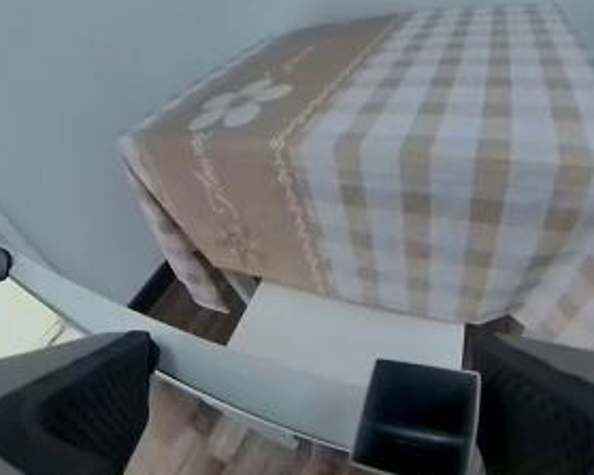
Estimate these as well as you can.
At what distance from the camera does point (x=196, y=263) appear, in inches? 30.8 in
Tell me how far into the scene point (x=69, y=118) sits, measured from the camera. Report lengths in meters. 0.854 m
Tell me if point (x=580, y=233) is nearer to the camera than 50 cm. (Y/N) Y
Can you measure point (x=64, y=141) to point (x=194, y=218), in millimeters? 639 mm
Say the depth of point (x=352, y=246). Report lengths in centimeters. 42.2 cm
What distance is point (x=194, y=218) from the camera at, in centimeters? 59.9 cm
